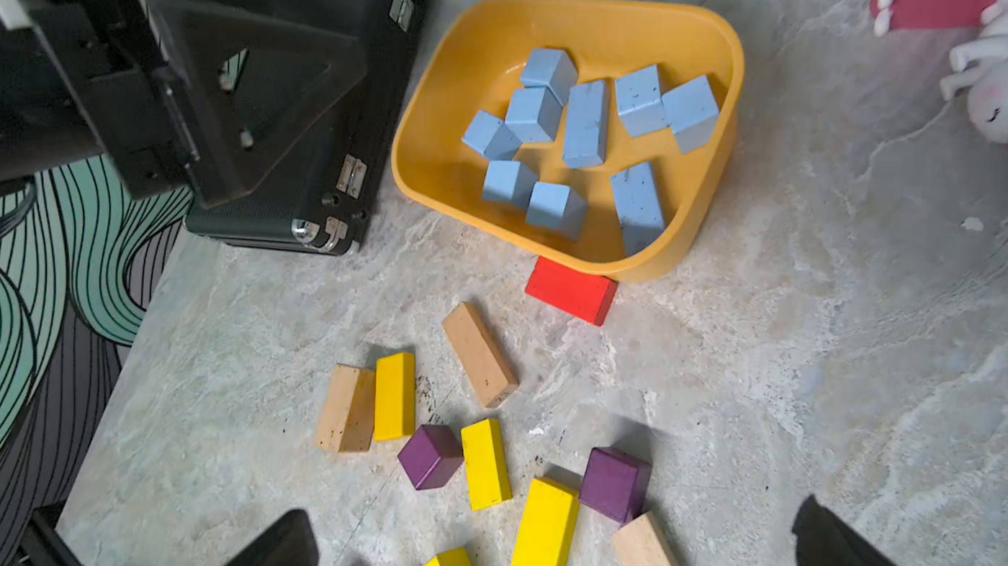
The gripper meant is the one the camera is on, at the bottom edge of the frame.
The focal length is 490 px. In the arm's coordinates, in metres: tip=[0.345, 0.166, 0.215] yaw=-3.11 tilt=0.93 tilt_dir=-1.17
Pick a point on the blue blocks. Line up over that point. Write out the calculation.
Blue blocks: at (585, 124)
Going straight down, the gripper lands at: (707, 492)
Gap right in the picture ~ -0.059 m
Gap up in the picture ~ 0.234 m
Picture right, in the arm's axes = (cos(yaw), sin(yaw)) = (cos(-3.11), sin(-3.11)) = (-1.000, -0.032)
Picture up, in the arm's axes = (-sin(yaw), cos(yaw)) = (0.032, -1.000)
Move = gap right * picture right + gap up * picture up = -0.059 * (-1.000, -0.032) + 0.234 * (0.032, -1.000) = (0.066, -0.232) m
Target = tip + move = (0.345, 0.166) + (0.066, -0.232) = (0.411, -0.066) m
Distance to move = sqrt(0.066**2 + (-0.232)**2) = 0.241 m
Lined up already (within 0.02 m)? 0.241 >= 0.02, so no
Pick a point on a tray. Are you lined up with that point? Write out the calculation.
Tray: at (588, 21)
Going straight down, the gripper lands at: (707, 492)
Gap right in the picture ~ -0.042 m
Gap up in the picture ~ 0.289 m
Picture right, in the arm's axes = (cos(yaw), sin(yaw)) = (cos(-3.11), sin(-3.11)) = (-1.000, -0.032)
Picture up, in the arm's axes = (-sin(yaw), cos(yaw)) = (0.032, -1.000)
Move = gap right * picture right + gap up * picture up = -0.042 * (-1.000, -0.032) + 0.289 * (0.032, -1.000) = (0.051, -0.288) m
Target = tip + move = (0.345, 0.166) + (0.051, -0.288) = (0.396, -0.122) m
Distance to move = sqrt(0.051**2 + (-0.288)**2) = 0.292 m
Lined up (within 0.02 m)? 0.292 >= 0.02, so no
